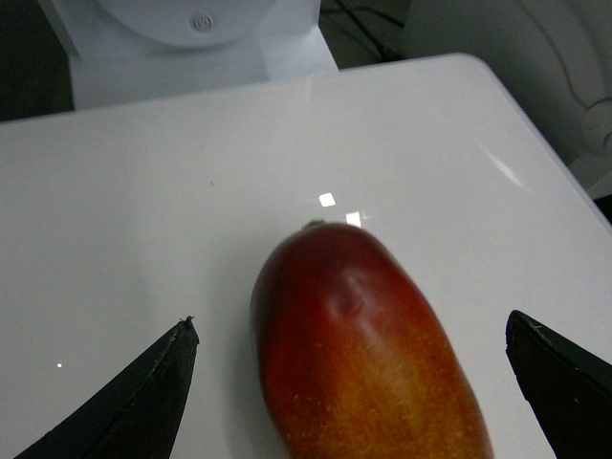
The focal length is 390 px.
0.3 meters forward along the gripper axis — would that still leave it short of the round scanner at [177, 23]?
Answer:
No.
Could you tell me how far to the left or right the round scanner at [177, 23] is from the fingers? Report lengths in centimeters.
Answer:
Left by 9.5 centimeters.
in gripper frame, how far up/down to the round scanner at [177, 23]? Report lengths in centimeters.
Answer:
Up by 6.5 centimeters.
